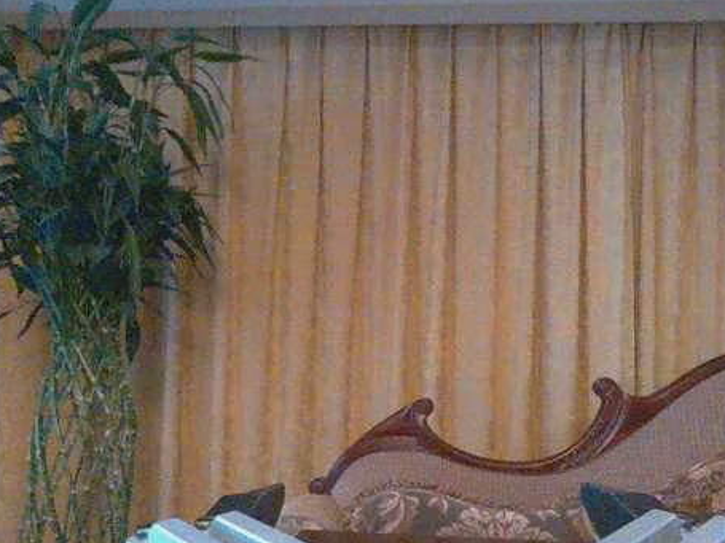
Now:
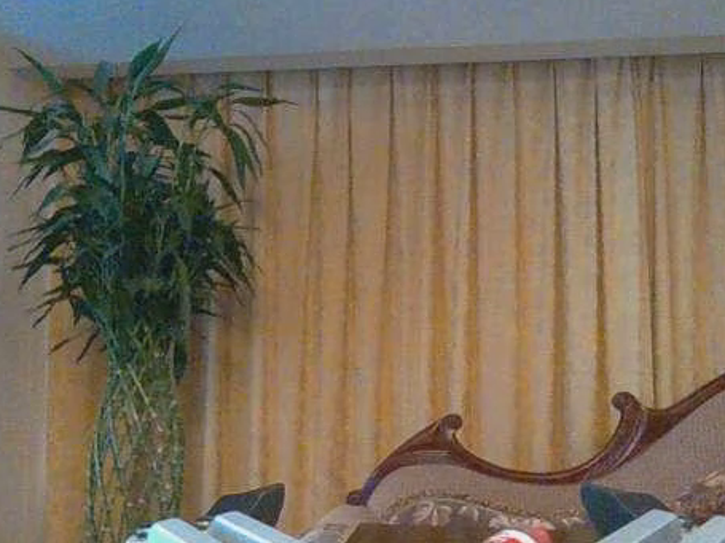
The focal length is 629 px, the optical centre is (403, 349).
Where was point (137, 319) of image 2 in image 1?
[83, 291]
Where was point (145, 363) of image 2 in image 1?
[93, 339]
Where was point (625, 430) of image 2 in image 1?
[605, 418]
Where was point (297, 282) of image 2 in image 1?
[263, 256]
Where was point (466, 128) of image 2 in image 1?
[445, 94]
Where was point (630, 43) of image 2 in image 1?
[620, 7]
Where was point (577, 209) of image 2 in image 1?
[560, 184]
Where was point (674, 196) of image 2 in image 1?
[662, 173]
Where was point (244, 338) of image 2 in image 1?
[206, 314]
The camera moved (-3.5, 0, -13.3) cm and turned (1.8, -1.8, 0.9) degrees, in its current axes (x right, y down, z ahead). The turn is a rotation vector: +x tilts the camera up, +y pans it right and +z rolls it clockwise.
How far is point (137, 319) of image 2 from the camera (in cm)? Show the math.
In image 1: (83, 291)
Lens distortion: small
Without the rotation = (83, 291) rotated by (-1.8, 1.8, -0.9) degrees = (107, 316)
Disparity in x = 107 - 137 = -30 px
Pixels from centre = 107 - 403 = -296 px
Depth = (focal length * move right - pixels from centre * move ahead) / disparity = (629 * (-3.5) - (-296) * (-13.3)) / (-30) = (-2201.5 - 3936.8) / (-30) = -6138.3 / (-30) = 204.6 cm
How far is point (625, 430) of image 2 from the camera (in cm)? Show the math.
In image 1: (605, 418)
Lens distortion: small
Without the rotation = (605, 418) rotated by (-1.8, 1.8, -0.9) degrees = (629, 436)
Disparity in y = 436 - 430 = 6 px, too small to triangulate
Depth ~ 201.3 cm
